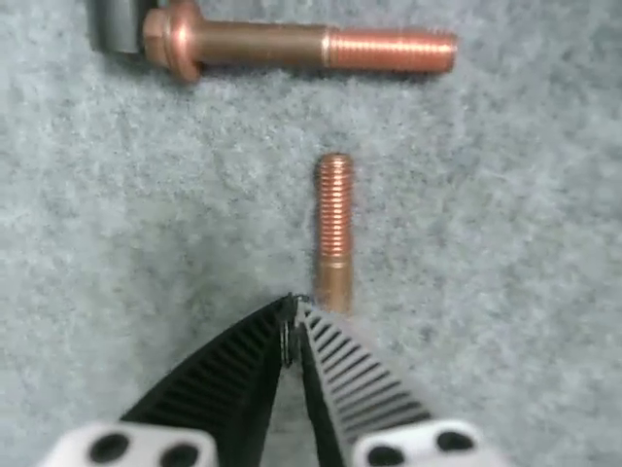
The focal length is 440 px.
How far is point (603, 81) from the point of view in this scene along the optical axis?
9.5 cm

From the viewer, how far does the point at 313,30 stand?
0.102m

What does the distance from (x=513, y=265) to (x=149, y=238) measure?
11.1 centimetres

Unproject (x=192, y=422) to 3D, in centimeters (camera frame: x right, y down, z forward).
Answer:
(-2.2, 3.6, 8.2)

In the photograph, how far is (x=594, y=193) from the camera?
10.3 centimetres

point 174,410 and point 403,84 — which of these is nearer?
point 174,410

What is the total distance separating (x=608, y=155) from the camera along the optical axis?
10.0 cm

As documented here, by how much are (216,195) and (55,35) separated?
0.067 metres

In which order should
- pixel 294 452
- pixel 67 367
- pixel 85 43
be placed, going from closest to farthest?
pixel 85 43 < pixel 294 452 < pixel 67 367

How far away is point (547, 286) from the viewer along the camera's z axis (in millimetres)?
114

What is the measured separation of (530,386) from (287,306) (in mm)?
73

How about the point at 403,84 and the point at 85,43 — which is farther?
the point at 85,43

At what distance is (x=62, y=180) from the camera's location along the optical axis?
149mm

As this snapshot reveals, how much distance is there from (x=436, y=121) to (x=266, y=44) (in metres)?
0.045

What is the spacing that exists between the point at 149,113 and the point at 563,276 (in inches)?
4.83

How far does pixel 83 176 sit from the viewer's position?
0.146 metres

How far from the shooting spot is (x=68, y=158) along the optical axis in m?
0.145

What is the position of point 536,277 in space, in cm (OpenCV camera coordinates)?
(5.8, 1.2, 11.4)

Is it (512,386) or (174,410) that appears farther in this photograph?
(512,386)

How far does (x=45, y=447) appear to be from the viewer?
0.210 meters

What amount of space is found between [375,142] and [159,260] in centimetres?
8.3

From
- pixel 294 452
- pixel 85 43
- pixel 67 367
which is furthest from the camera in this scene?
pixel 67 367

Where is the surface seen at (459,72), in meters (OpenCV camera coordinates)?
(0.035, -0.037, 0.103)
